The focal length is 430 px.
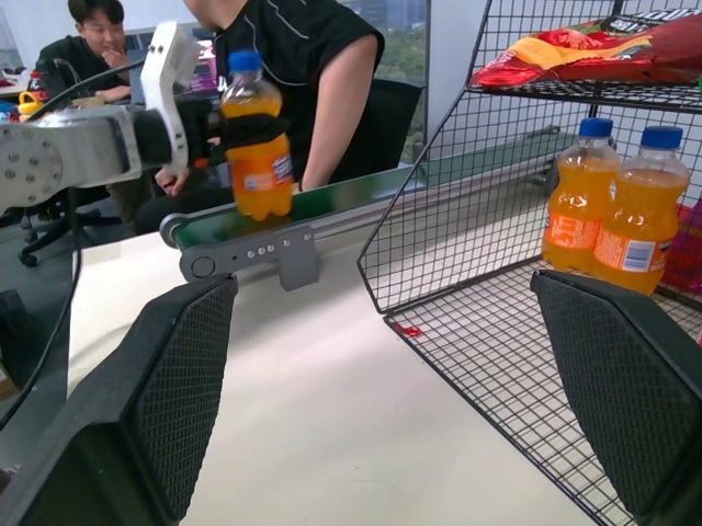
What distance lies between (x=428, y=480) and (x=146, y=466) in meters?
0.252

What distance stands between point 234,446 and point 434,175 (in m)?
0.421

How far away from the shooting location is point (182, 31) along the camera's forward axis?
35.5cm

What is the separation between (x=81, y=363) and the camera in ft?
1.276

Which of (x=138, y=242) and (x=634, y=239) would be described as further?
(x=138, y=242)

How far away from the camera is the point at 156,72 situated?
0.348 m

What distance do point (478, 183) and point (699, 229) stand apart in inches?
9.83

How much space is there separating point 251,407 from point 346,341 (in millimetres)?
105

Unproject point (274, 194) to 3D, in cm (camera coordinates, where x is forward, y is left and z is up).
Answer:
(46.4, 7.5, 7.2)

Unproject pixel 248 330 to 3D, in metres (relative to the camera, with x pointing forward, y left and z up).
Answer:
(0.419, 0.094, -0.067)

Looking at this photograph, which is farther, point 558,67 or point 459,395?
point 459,395

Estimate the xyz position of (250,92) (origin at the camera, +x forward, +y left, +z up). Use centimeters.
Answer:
(41.1, 9.0, 16.1)

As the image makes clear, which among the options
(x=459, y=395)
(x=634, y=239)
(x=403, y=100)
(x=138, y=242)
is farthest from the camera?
(x=403, y=100)

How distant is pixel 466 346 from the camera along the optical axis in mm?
380

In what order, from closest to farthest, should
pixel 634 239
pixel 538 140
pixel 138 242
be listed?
pixel 634 239, pixel 138 242, pixel 538 140

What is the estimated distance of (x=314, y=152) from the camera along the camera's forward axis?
861 millimetres

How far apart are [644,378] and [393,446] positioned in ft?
0.840

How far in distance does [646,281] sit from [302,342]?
1.069 ft

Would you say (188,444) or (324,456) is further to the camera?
(324,456)

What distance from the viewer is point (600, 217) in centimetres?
42.4

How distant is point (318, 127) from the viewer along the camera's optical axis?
85.1 cm

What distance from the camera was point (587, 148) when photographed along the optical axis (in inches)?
16.72

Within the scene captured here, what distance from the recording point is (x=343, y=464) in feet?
0.939
